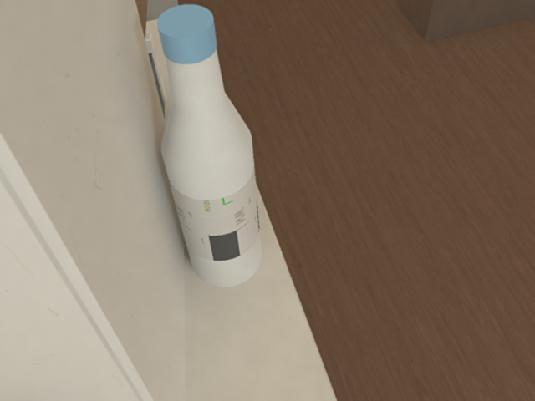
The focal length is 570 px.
Q1. Relative to the camera, is the spot at x=78, y=263 farther off than the spot at x=247, y=145?
A) Yes
B) No
A1. B)

Q2. Straight-line distance, the bottle at x=208, y=154 to the spot at x=442, y=53?
A) 1637 mm
B) 7562 mm
C) 3518 mm
D) 16253 mm
A2. A)

Q3. Please determine how far apart the spot at x=247, y=145 and the spot at x=84, y=27 are.
A) 151 mm
B) 993 mm
C) 529 mm
D) 282 mm
A3. A)

Q4. Estimate depth: the bottle at x=208, y=154.
A) 227 mm
B) 348 mm
C) 148 mm
A4. B)

Q5. Estimate the depth separation of the spot at x=474, y=61 relative to the spot at x=399, y=241.
A) 204 mm
B) 405 mm
A5. B)

Q6. The spot at x=84, y=27 is how far from the camera?
A) 233 mm
B) 362 mm
A6. A)

